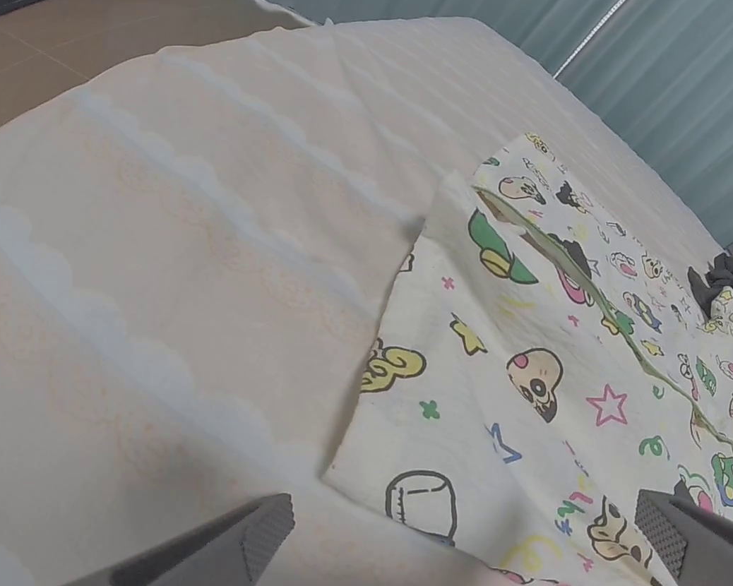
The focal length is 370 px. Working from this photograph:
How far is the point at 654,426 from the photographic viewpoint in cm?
18.1

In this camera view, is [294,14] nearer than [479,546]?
No

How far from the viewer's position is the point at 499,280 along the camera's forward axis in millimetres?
178

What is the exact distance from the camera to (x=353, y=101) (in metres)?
0.275

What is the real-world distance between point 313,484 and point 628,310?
297mm

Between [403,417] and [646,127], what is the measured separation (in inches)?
66.09

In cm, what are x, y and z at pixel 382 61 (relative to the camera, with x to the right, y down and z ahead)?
(0.6, -25.1, 36.7)

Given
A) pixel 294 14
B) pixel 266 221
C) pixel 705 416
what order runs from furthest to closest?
pixel 294 14 → pixel 705 416 → pixel 266 221

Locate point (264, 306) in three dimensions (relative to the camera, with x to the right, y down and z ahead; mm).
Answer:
(-39, 5, 140)

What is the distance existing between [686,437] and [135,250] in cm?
34.1

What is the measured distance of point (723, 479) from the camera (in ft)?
0.602

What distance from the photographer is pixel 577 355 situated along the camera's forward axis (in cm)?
17.7

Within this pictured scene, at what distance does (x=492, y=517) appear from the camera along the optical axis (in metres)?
0.110

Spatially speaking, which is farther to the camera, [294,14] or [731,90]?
[294,14]

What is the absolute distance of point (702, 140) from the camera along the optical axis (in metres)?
1.057

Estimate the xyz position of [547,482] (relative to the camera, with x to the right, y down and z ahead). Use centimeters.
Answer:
(7.2, 7.9, 12.6)

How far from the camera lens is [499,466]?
0.124 metres

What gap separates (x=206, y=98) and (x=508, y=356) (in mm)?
225

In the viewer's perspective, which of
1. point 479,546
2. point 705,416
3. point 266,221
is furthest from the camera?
point 705,416

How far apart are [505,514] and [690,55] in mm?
1705

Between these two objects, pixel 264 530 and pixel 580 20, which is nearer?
pixel 264 530

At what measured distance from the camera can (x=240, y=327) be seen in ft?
0.430

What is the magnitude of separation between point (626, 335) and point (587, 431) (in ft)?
0.356
